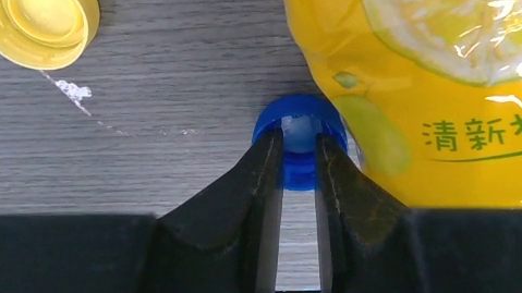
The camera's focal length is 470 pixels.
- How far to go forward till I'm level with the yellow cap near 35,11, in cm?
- 2 centimeters
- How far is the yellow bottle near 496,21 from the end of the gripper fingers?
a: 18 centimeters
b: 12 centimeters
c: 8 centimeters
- c
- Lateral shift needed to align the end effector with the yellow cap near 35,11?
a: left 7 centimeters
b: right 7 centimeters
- a
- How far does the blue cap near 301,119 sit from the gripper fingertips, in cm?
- 1 centimeter
